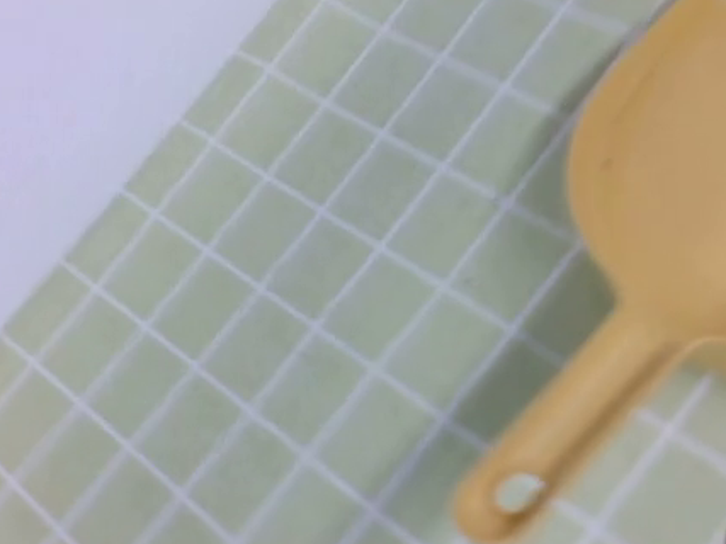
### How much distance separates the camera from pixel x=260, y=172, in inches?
21.0 inches

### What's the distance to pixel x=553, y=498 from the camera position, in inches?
13.7 inches

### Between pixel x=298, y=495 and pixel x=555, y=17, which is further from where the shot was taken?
pixel x=555, y=17

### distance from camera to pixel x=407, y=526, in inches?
16.5 inches

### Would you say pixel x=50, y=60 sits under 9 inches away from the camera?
no

